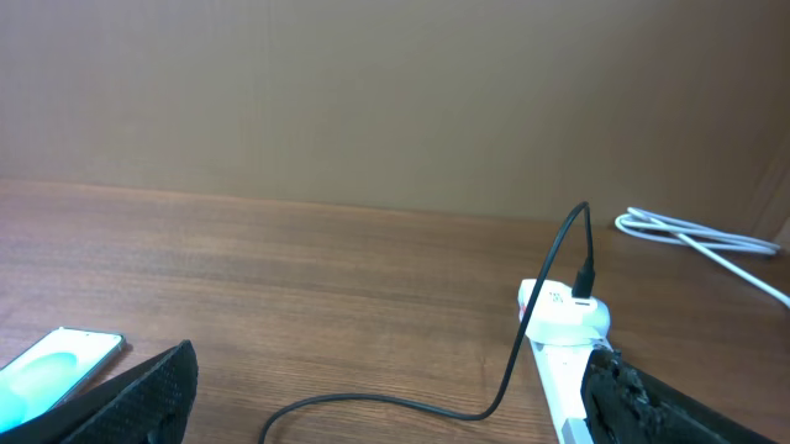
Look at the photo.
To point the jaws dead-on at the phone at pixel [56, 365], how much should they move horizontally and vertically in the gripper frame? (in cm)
It's 26.3 centimeters left and 16.1 centimeters down.
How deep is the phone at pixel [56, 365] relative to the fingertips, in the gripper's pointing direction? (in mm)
The phone at pixel [56, 365] is 161 millimeters ahead.
